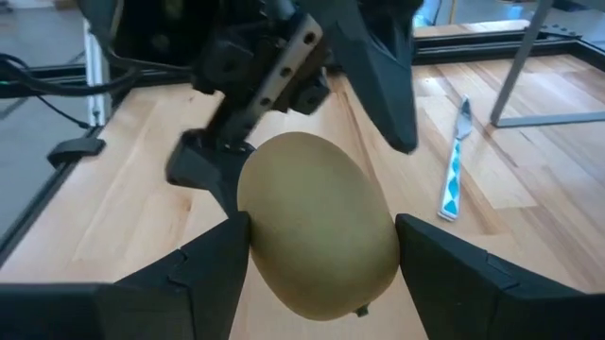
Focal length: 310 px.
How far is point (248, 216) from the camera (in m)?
0.100
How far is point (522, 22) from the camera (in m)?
0.592
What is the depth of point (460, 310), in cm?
6.9
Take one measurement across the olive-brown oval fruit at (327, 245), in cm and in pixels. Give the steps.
True span ~ 6.3 cm
Endpoints: (273, 138), (358, 307)
Apparent span = sqrt((358 - 273)**2 + (307 - 138)**2) = 189 px
